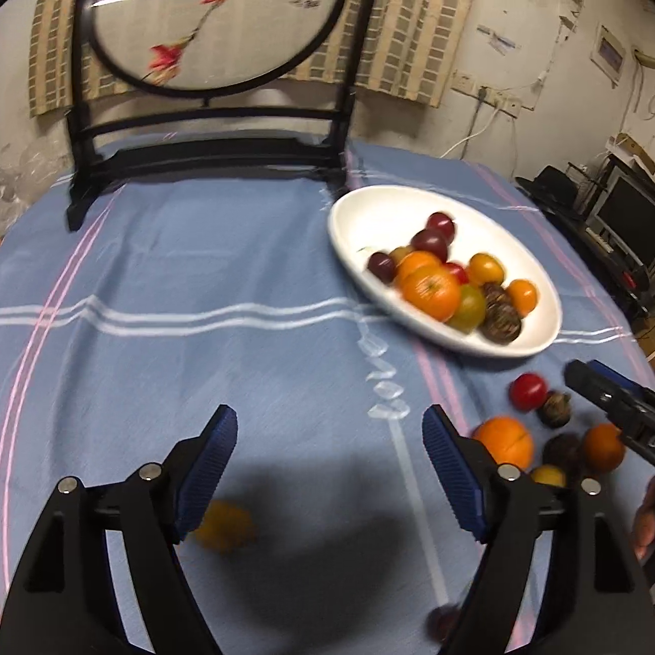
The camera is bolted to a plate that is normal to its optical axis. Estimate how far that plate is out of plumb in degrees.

Approximately 49°

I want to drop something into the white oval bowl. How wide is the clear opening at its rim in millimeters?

Approximately 246 mm

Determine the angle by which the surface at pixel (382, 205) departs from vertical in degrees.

Approximately 54°

